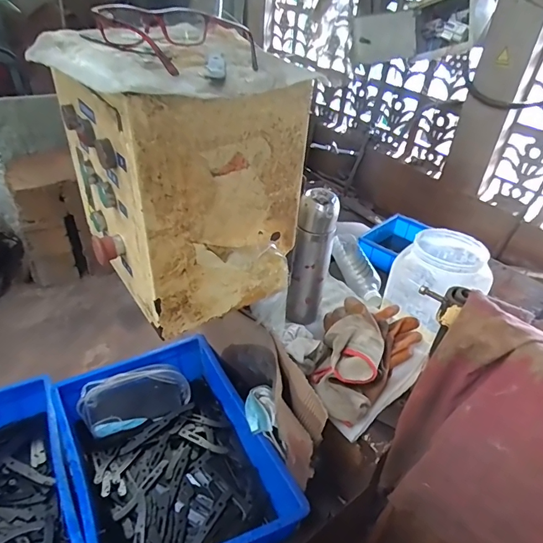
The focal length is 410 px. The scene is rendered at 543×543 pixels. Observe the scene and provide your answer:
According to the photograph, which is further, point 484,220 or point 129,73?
point 484,220

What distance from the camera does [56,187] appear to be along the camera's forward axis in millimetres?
1778

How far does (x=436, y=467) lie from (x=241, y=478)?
38.5 cm

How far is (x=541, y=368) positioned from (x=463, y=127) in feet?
7.900

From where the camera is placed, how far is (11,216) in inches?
90.10

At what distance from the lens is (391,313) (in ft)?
2.286

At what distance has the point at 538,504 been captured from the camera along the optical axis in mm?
391

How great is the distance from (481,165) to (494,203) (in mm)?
237

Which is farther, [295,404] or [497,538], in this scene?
[295,404]

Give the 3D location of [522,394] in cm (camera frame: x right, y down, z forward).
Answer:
(26.2, 12.8, 42.9)

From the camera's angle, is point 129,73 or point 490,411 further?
point 490,411

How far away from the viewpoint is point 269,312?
630 mm

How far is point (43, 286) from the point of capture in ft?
6.944

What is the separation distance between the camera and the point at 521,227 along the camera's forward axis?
227.4 cm

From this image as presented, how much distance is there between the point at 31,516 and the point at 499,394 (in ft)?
2.323

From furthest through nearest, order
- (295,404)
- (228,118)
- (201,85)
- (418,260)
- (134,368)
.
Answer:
(134,368)
(418,260)
(295,404)
(228,118)
(201,85)

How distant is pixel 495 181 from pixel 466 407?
2.305 m

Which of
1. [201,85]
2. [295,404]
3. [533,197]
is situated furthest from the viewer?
[533,197]

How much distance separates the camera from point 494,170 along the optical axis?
236.9 centimetres

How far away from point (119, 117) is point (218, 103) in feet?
0.295

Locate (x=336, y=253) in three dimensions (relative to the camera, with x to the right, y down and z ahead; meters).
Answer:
(0.145, -0.040, 0.912)

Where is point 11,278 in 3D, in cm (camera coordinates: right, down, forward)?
(-129.8, 3.3, 205.2)

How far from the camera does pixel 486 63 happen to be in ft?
7.385
